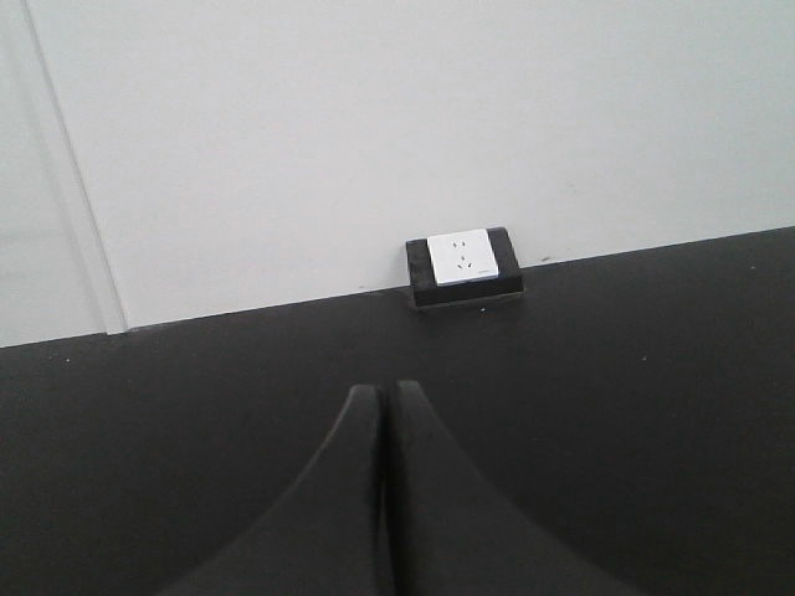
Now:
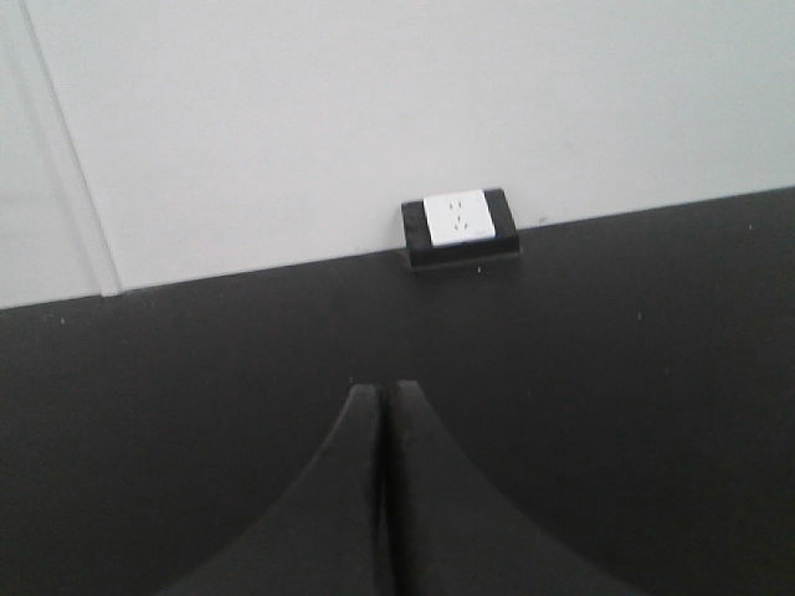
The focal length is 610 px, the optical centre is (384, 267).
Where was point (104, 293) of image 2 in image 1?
[110, 332]
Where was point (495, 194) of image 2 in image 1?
[498, 233]
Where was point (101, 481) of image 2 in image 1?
[102, 525]
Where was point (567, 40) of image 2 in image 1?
[567, 84]
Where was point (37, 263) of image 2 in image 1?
[44, 302]
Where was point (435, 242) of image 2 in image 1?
[439, 281]
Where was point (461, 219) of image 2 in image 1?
[465, 258]
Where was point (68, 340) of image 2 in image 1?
[73, 379]
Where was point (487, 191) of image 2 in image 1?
[490, 230]
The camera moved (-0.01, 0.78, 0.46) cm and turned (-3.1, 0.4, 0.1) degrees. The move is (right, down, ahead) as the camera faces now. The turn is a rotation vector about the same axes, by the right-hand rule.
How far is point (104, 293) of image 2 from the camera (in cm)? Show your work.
In image 1: (110, 332)
Lens distortion: small
With the camera's turn undone = (110, 332) rotated by (3.1, -0.4, -0.1) degrees = (106, 299)
Shift in y = 299 - 293 = 6 px, too small to triangulate
Depth by eye ≈ 87.4 cm
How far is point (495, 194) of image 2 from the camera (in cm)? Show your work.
In image 1: (498, 233)
Lens distortion: small
With the camera's turn undone = (498, 233) rotated by (3.1, -0.4, -0.1) degrees = (494, 200)
Shift in y = 200 - 194 = 6 px, too small to triangulate
Depth by eye ≈ 85.0 cm
